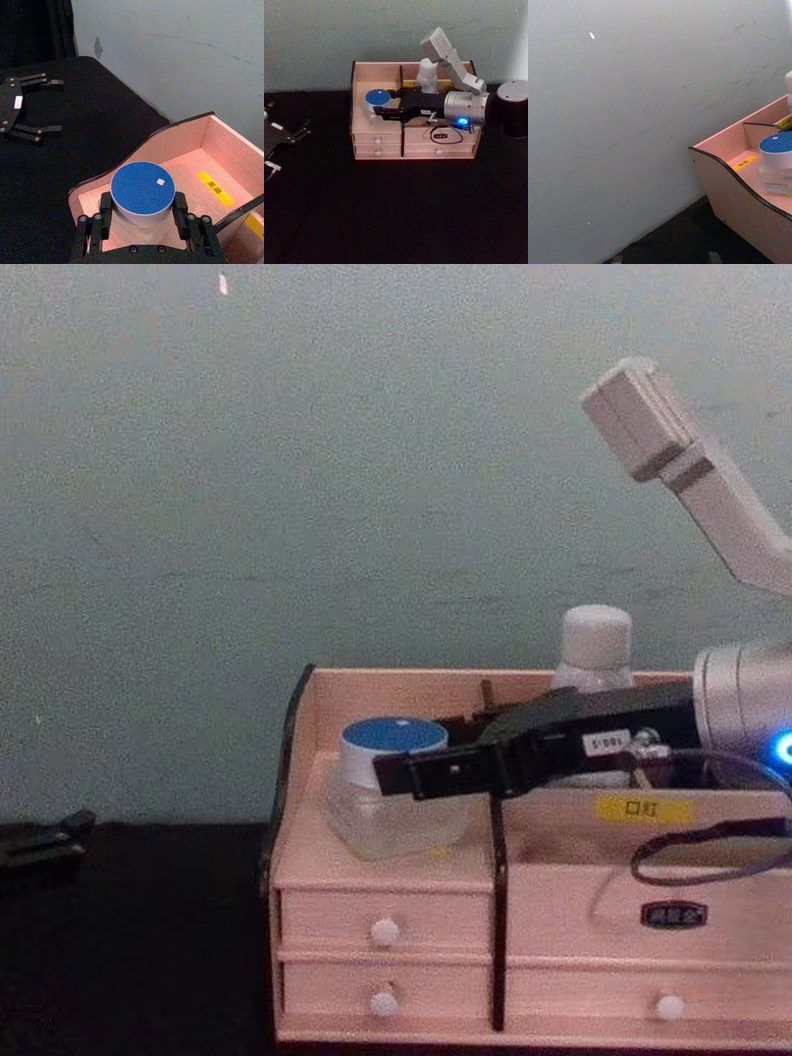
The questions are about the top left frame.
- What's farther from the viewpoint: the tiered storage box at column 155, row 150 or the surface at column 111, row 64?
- The surface at column 111, row 64.
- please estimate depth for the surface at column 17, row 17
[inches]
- Roughly 28.5 inches.
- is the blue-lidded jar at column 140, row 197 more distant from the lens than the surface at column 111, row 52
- No.
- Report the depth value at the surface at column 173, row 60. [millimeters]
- Roughly 410 millimeters.
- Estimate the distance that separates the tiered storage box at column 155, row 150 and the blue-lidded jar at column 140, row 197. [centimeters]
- Roughly 10.6 centimeters.
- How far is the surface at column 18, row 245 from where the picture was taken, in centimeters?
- Roughly 27.1 centimeters.
